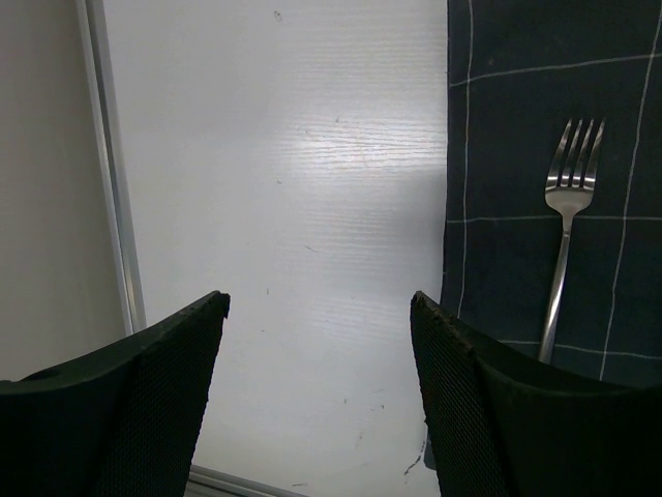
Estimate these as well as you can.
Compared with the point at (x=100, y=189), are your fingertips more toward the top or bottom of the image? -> bottom
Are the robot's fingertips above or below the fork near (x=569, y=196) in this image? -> below
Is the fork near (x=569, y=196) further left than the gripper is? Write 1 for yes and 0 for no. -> 0
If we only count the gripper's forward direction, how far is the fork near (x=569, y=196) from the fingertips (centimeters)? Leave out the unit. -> 10.5
